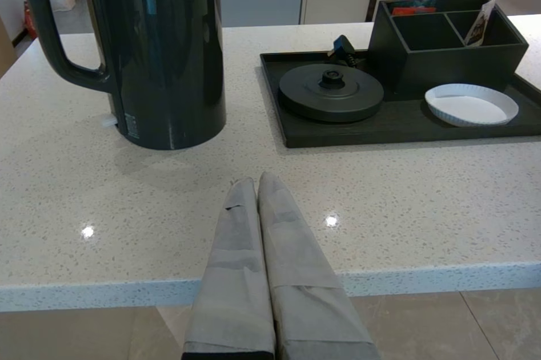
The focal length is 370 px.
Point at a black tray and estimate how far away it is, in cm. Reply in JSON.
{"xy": [403, 123], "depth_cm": 46.7}
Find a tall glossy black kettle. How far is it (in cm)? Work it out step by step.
Location: (159, 75)
Edge pixels: (59, 74), (223, 74)
Size in the image = 223 - 59 = 164 px
Actual size ~ 16.7 cm
Depth = focal length * actual size / size in the image = 370 * 16.7 / 164 = 37.7 cm
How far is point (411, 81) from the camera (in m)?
0.49
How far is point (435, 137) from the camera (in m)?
0.44
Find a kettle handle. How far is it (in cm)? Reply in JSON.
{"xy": [93, 79], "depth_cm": 36.3}
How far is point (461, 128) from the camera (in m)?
0.44
